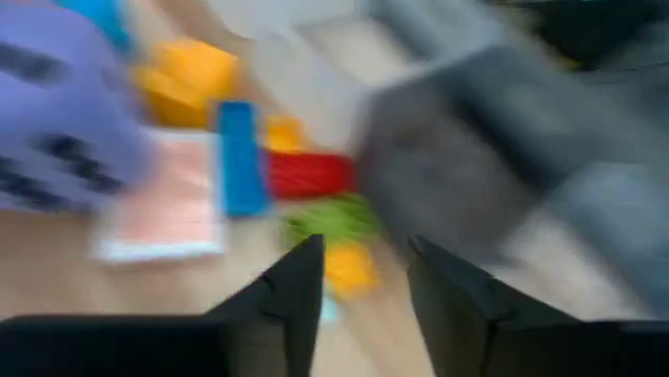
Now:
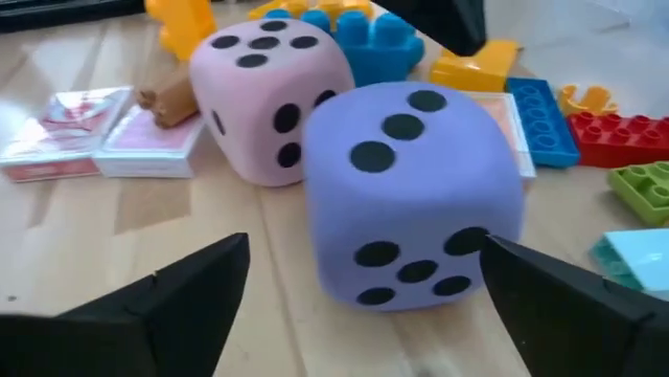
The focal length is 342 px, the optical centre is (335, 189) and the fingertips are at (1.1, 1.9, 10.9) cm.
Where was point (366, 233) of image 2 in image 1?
out of view
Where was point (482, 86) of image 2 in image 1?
[188, 119]
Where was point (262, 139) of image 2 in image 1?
out of view
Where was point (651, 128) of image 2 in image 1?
[318, 167]
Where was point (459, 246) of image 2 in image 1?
out of view
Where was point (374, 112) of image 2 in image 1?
out of view
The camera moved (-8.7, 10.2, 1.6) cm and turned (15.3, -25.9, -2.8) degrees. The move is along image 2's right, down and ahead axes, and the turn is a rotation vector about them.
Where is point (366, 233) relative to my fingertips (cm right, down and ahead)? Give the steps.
In image 1: out of view, so can't triangulate
Depth by eye ≈ 11.2 cm
Right of the camera = (x - centre x) · depth / focal length = (366 - 335) · 11.2 / 342 = 1.0 cm
Down from the camera = (y - centre y) · depth / focal length = (233 - 189) · 11.2 / 342 = 1.4 cm
Offset = (right, down, depth) - fingertips = (1.0, 1.4, 11.2) - (1.1, 1.9, 10.9) = (-0.1, -0.5, 0.3) cm
Between the fingers? yes
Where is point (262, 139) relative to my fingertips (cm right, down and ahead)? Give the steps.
In image 1: out of view, so can't triangulate
Depth by eye ≈ 19.0 cm
Right of the camera = (x - centre x) · depth / focal length = (262 - 335) · 19.0 / 342 = -4.1 cm
Down from the camera = (y - centre y) · depth / focal length = (139 - 189) · 19.0 / 342 = -2.8 cm
Offset = (right, down, depth) - fingertips = (-4.1, -2.8, 19.0) - (1.1, 1.9, 10.9) = (-5.2, -4.7, 8.1) cm
Between the fingers? no
